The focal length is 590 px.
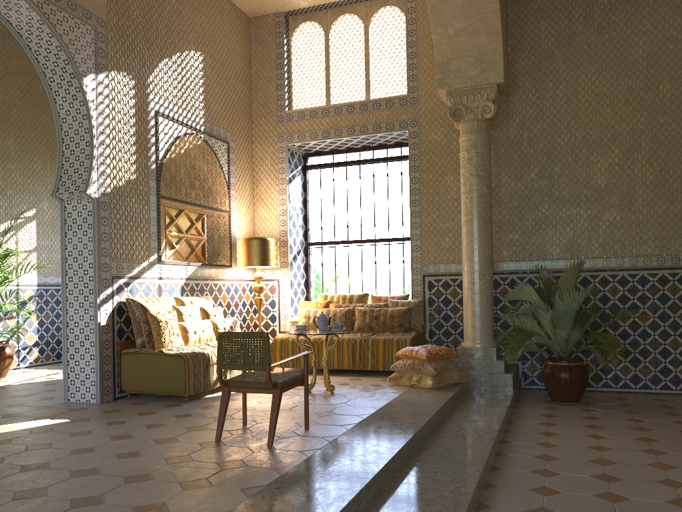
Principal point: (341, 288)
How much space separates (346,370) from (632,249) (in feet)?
19.5

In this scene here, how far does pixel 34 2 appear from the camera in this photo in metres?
7.94

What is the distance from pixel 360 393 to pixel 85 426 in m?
4.06

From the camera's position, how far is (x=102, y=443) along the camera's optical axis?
21.3 ft

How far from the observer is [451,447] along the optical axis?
6.77 m

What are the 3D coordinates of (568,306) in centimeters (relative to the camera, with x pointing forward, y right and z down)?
(981, 378, 29)

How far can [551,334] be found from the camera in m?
9.92

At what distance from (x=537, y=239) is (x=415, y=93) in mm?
3927

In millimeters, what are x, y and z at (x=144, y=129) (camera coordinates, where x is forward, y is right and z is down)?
(10015, -3342, -2703)

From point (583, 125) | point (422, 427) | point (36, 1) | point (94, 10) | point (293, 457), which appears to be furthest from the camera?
point (583, 125)

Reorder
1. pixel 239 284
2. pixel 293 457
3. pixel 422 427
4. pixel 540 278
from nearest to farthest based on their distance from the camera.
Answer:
pixel 293 457 < pixel 422 427 < pixel 540 278 < pixel 239 284

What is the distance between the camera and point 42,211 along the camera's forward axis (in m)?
14.2

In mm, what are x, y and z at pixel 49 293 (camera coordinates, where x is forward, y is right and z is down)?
(14358, -7095, 114)

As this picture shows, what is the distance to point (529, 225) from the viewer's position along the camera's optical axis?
11528 millimetres

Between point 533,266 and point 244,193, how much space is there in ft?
21.0

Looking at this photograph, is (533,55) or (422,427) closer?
(422,427)

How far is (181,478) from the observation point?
5212 mm

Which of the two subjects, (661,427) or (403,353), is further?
(403,353)

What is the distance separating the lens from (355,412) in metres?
7.90

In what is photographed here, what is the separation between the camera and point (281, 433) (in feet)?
22.4

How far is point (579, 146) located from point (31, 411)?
10.4m

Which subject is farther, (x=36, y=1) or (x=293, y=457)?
(x=36, y=1)

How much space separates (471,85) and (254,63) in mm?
5387
